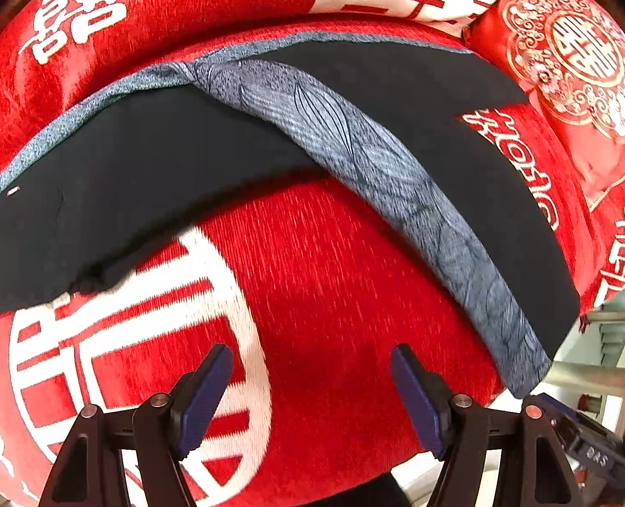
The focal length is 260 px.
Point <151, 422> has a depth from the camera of 5.4 centimetres.
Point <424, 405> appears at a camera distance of 7.1 centimetres.
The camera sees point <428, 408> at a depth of 6.8 centimetres.
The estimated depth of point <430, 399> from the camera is 7.1 centimetres.
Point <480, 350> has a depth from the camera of 17.0 centimetres.
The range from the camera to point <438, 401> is 6.9 centimetres.
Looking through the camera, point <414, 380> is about 8.4 centimetres away.
